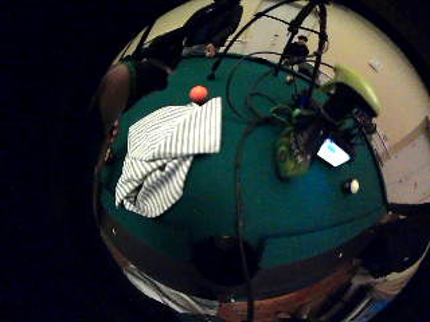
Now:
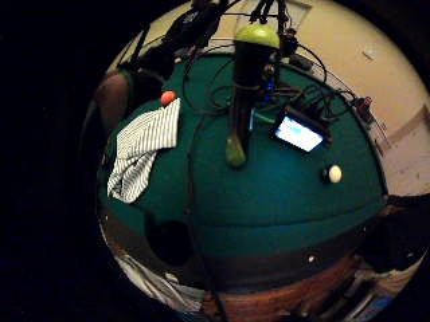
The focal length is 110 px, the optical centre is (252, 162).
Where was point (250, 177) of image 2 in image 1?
[294, 189]
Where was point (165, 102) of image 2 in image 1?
[198, 98]
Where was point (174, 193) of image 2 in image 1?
[218, 206]
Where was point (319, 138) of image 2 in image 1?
[347, 157]
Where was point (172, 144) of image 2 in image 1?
[215, 149]
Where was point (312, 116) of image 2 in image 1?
[345, 139]
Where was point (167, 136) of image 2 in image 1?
[209, 139]
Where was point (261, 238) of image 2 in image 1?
[307, 241]
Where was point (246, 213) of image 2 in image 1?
[292, 221]
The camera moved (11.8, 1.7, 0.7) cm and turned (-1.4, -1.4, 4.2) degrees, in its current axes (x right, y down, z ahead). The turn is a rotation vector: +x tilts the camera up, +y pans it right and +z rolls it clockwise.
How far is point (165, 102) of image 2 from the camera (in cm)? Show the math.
Same point in image 1: (198, 98)
Lens distortion: too large to triangulate
Estimated depth ~ 26.0 cm
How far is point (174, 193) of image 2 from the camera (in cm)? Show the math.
Same point in image 1: (218, 206)
Lens distortion: too large to triangulate
Estimated depth ~ 19.6 cm
